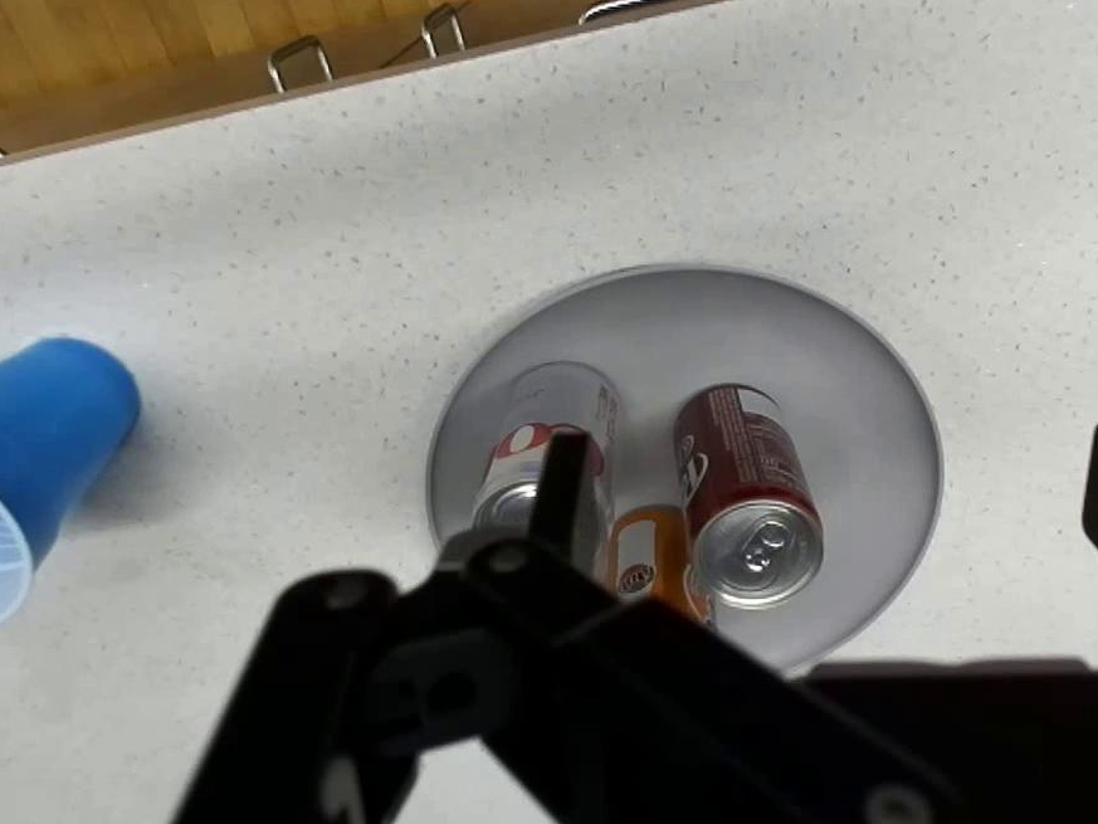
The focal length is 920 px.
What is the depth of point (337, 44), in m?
1.186
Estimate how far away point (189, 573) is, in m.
0.503
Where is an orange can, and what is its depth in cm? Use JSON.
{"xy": [650, 554], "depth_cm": 45.0}
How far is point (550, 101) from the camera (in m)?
0.394
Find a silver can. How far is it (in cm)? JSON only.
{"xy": [560, 403], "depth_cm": 40.9}
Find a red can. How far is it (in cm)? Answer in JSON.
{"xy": [743, 459], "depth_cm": 38.8}
